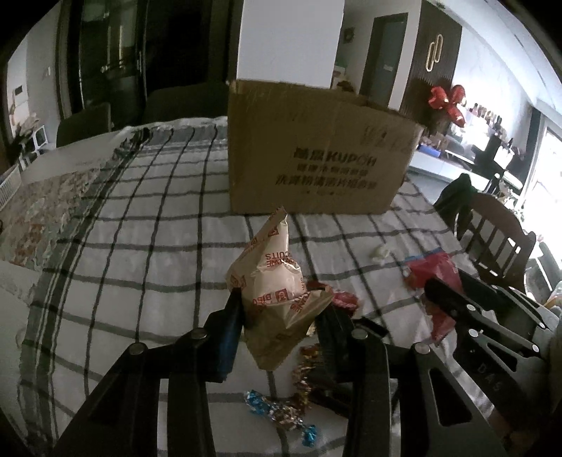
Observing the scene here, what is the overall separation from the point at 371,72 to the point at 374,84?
245mm

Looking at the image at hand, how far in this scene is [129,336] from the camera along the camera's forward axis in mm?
146

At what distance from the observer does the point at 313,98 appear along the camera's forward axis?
168 mm

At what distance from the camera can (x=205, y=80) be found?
1.128 meters

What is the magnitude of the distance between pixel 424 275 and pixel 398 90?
2.683 metres

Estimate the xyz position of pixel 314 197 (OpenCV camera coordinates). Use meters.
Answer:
(0.044, -0.051, 0.260)

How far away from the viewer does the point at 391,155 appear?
22.3 cm

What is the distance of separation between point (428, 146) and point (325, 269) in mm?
2400

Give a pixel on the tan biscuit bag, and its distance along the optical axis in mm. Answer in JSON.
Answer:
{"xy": [277, 291], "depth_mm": 94}

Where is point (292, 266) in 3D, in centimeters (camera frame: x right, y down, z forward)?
(0.7, 1.3, 10.5)

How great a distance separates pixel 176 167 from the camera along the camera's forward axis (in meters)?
0.343

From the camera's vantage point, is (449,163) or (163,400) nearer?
(163,400)

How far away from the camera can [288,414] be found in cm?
11.5

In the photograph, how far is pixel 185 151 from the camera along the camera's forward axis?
1.289 feet

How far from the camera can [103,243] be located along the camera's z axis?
21.1 centimetres

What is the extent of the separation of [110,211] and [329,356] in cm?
33.7

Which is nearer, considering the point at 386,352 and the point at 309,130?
the point at 386,352

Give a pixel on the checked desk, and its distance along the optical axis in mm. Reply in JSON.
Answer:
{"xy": [140, 264], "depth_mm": 201}
